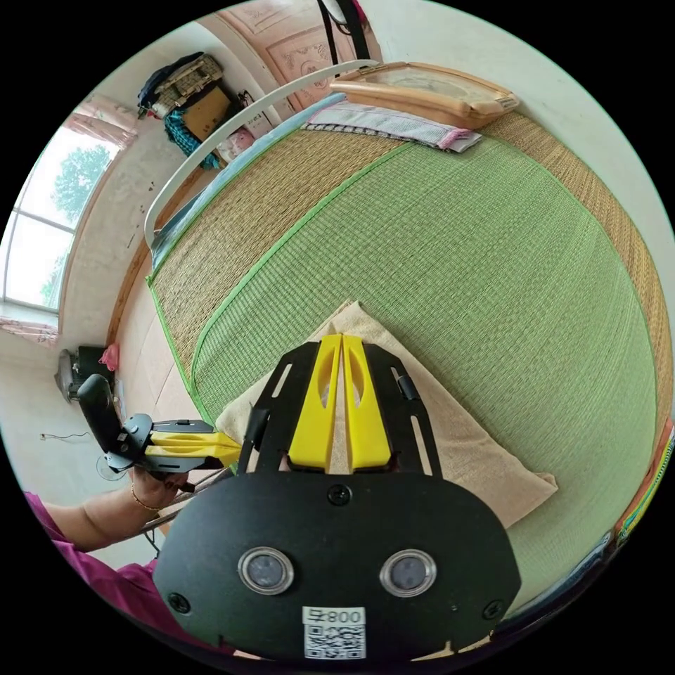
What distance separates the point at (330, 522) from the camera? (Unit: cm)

3.8cm

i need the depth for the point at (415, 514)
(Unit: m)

0.039m

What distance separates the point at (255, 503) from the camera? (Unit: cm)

4.0cm

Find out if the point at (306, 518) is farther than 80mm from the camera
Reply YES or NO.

NO

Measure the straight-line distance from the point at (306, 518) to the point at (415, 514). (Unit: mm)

29mm

